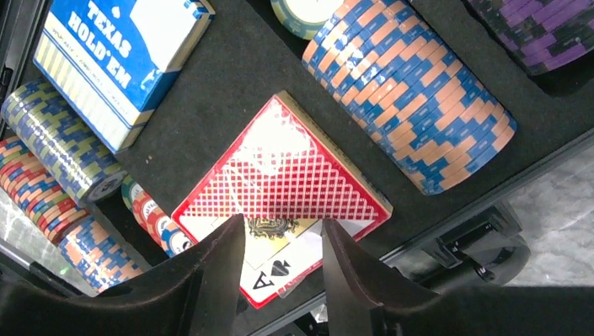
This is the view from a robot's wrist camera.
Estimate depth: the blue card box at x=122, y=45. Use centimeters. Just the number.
16.0
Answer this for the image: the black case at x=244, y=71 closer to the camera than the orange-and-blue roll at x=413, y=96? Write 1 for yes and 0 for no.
0
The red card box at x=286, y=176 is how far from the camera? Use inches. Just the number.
5.9
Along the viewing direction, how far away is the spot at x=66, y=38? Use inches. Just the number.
6.8
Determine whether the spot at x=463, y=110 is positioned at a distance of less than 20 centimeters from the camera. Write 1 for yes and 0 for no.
1
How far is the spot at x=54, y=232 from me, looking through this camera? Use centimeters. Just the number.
22.0
